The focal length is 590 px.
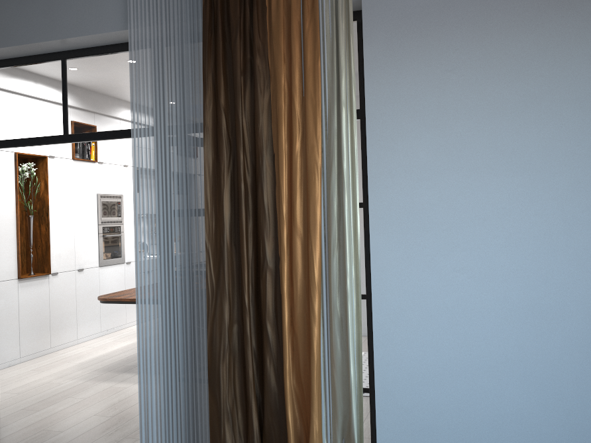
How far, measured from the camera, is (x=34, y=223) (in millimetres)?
7191

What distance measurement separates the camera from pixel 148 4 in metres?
3.40

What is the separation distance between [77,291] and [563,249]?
640 cm

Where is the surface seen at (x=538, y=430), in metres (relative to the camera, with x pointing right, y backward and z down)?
(1.16, -2.83, 1.00)

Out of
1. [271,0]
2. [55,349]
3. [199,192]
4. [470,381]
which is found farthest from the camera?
[55,349]

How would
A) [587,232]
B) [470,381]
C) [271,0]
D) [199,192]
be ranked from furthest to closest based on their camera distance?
[199,192], [271,0], [470,381], [587,232]

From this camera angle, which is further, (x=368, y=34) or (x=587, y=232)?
(x=368, y=34)

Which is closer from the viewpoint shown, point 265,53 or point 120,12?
point 265,53

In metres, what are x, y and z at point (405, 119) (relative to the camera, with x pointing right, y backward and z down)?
(0.56, -2.99, -0.52)

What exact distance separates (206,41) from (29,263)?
16.9ft

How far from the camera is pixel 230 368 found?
311 cm

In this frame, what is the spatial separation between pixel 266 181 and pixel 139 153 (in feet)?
2.73

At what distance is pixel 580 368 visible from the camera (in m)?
2.76

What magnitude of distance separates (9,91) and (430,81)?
286 cm

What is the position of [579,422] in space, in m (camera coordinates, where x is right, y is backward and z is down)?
(1.33, -2.77, 0.95)

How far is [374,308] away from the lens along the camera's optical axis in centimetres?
306

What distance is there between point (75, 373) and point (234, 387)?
3.70m

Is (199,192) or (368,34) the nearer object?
(368,34)

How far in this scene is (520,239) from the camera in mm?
2830

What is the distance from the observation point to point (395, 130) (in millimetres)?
3005

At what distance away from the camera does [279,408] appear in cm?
310

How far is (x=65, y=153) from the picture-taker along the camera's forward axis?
24.6 feet

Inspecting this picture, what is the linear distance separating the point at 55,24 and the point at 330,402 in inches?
110
